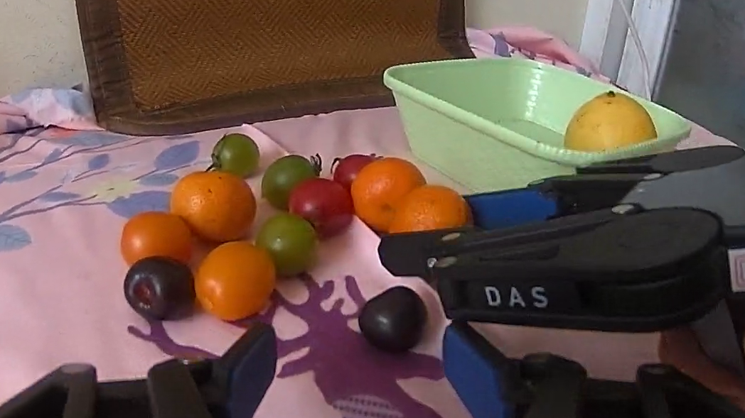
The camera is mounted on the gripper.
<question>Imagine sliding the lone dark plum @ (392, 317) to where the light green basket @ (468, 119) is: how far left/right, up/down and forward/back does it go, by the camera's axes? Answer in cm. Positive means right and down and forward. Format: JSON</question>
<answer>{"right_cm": 4.5, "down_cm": -8.8, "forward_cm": 8.5}</answer>
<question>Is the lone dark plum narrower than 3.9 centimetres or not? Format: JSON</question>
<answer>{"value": true}</answer>
